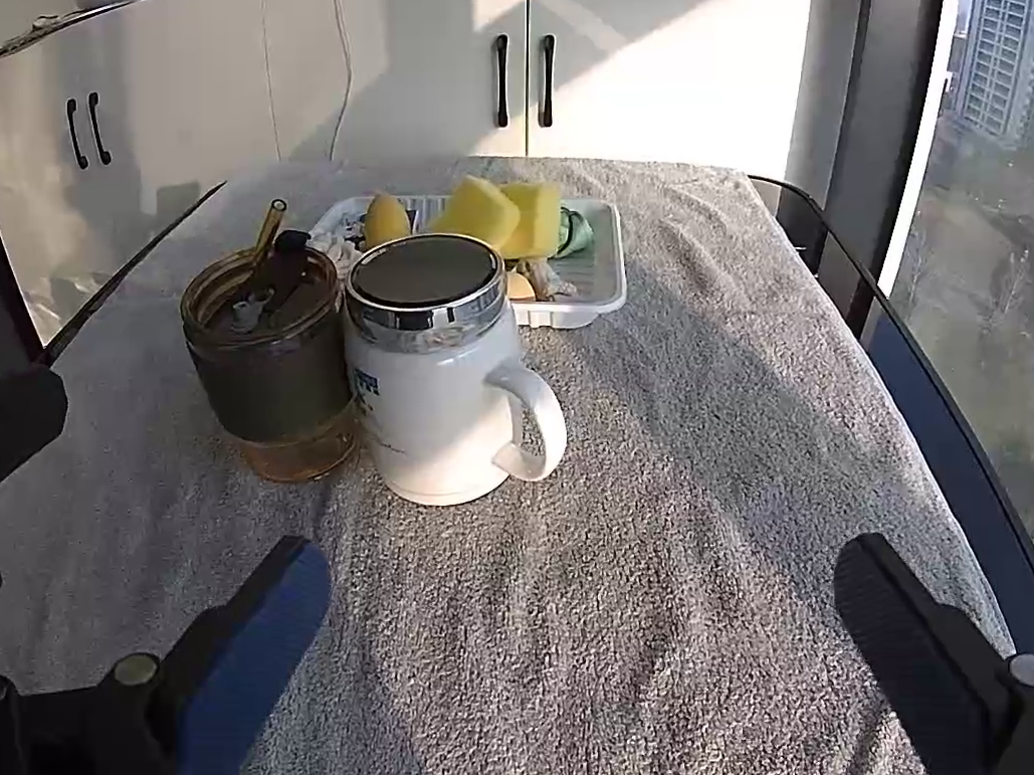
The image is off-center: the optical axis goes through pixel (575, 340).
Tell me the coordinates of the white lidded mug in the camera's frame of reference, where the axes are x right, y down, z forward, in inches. (-2.4, 0.1, 10.5)
